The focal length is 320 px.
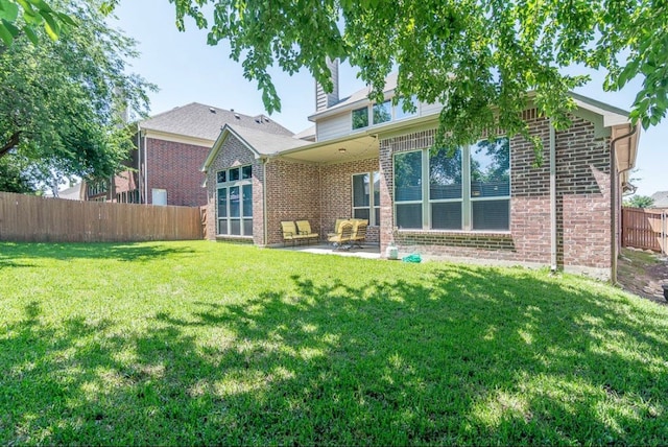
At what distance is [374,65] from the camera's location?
5.69 metres

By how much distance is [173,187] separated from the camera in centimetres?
1956

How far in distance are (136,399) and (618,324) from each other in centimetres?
514

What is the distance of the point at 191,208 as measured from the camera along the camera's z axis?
54.3 feet

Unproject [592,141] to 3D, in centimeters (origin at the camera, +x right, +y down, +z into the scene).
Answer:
(488, -155, 607)

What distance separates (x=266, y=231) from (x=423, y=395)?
1019cm

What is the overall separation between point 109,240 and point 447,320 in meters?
15.8

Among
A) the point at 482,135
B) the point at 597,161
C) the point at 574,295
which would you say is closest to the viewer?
the point at 574,295

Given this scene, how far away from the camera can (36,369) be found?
8.77 feet

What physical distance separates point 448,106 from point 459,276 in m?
3.22

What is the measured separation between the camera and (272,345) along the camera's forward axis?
3.23 meters

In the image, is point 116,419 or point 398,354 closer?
point 116,419

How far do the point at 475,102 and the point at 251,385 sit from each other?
18.0 ft

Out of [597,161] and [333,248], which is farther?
[333,248]

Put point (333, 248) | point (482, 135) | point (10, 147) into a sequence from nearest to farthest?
point (482, 135) → point (333, 248) → point (10, 147)

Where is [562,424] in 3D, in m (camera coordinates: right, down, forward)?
(1.49, 1.31, 2.09)

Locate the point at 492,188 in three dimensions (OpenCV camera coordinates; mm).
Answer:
(3571, -790, 7250)

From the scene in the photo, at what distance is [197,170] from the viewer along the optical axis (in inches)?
812

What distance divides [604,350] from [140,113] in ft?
65.9

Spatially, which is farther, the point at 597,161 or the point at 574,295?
the point at 597,161

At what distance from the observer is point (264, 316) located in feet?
13.3

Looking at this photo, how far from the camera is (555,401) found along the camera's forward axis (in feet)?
7.63

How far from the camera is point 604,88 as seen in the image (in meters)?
4.93
